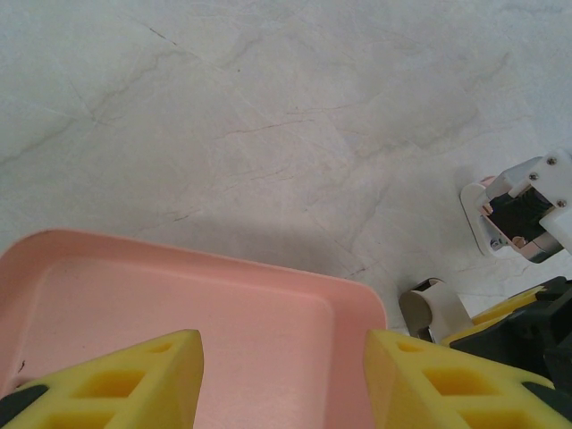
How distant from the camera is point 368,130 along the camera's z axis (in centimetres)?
26.7

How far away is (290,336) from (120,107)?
0.166 metres

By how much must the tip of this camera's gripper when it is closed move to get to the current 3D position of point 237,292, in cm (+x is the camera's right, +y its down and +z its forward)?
(-2.6, 0.9, 11.0)

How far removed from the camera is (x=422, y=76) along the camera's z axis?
11.89 inches

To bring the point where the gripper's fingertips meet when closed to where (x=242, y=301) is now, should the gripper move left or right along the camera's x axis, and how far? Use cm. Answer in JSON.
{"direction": "left", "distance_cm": 2.3}

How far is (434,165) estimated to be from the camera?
288 mm

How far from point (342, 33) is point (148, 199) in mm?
198

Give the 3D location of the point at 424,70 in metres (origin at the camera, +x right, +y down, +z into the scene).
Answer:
(0.125, -0.127, 0.304)

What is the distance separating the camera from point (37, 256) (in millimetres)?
152

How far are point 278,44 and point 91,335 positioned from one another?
0.216 meters

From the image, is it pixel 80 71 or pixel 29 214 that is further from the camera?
pixel 80 71

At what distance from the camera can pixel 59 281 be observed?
0.169 m

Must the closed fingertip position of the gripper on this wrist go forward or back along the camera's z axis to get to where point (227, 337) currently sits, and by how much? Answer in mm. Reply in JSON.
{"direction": "forward", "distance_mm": 103}

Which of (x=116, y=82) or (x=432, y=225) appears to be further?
(x=432, y=225)

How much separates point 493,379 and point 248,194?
0.171 m

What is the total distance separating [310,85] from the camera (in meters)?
0.253

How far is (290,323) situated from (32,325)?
13.2cm

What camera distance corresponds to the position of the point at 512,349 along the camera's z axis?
0.520ft

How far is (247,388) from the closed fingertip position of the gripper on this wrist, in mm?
121

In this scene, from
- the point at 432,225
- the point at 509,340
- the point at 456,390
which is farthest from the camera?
the point at 432,225

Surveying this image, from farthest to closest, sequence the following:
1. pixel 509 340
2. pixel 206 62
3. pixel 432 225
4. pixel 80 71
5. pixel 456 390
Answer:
pixel 432 225, pixel 206 62, pixel 80 71, pixel 509 340, pixel 456 390

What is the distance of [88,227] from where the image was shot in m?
0.180

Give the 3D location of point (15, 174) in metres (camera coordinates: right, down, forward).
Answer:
(-0.131, -0.020, 0.171)

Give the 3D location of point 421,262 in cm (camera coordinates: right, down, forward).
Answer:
(10.6, 3.5, 26.4)

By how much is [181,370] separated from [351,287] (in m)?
0.128

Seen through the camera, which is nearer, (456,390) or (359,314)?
(456,390)

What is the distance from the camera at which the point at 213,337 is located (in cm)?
19.3
